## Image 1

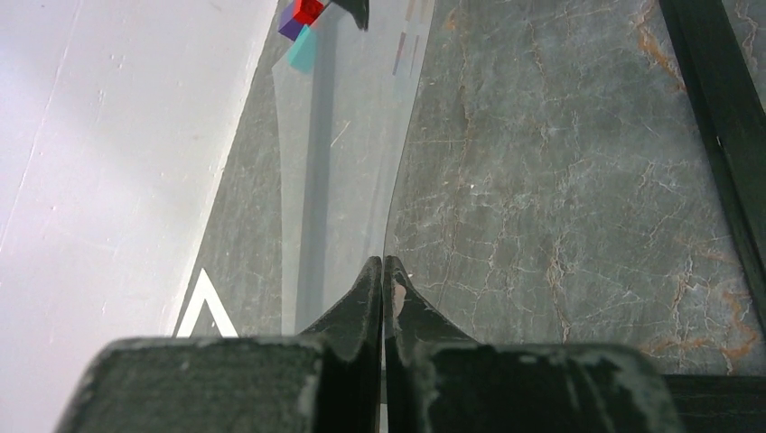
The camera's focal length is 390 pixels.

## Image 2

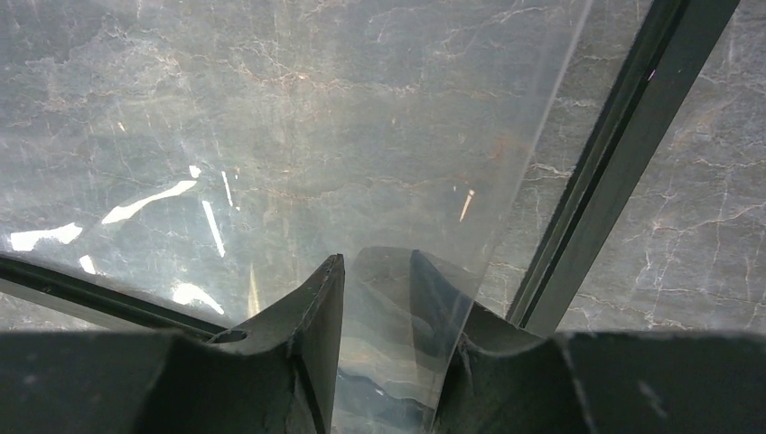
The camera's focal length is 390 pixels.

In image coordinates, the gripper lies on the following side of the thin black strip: left.
